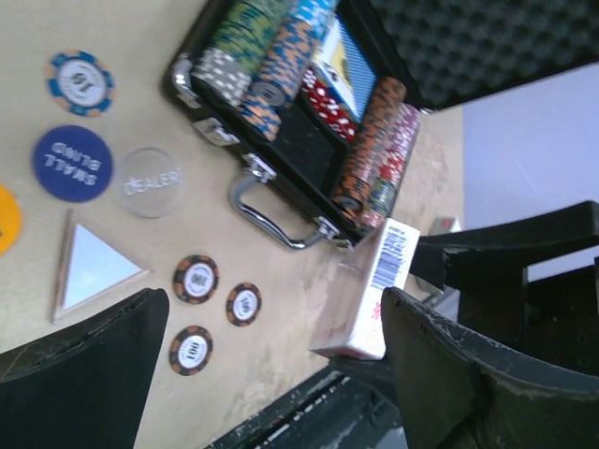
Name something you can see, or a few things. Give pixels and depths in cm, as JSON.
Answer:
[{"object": "case handle", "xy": [264, 210], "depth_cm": 37.6}]

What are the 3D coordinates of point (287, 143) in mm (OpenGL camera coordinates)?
(-11, 77, -384)

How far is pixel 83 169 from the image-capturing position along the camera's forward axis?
25.3cm

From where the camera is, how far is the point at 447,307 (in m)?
0.643

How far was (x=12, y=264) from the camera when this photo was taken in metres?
0.229

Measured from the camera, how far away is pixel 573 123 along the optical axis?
0.640m

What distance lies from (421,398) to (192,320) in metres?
0.252

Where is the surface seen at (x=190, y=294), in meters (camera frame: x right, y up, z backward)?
(-0.086, -0.055, -0.315)

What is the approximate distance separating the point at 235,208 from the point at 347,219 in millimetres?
118

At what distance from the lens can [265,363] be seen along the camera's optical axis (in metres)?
0.387

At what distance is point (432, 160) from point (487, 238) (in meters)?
0.451

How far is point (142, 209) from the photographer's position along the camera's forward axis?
283 mm

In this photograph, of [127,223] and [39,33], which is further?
[127,223]

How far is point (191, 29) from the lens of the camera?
28.6 centimetres

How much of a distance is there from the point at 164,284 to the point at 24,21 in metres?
0.187

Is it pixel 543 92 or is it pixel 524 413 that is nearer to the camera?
pixel 524 413

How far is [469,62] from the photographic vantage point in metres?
0.454

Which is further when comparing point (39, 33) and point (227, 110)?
point (227, 110)
